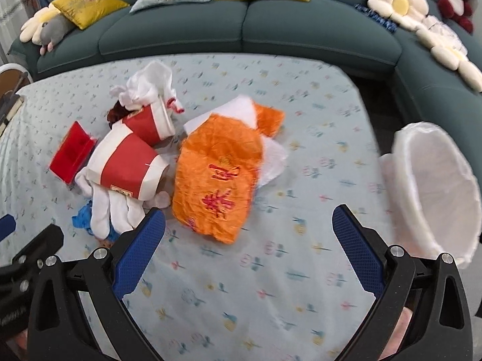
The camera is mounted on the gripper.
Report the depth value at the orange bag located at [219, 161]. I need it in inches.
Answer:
Around 8.7 inches.
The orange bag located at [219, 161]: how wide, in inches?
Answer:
About 3.4 inches.
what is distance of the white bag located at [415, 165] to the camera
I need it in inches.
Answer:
13.4 inches, roughly.
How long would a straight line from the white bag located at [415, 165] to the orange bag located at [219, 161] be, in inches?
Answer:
Just about 15.8 inches.
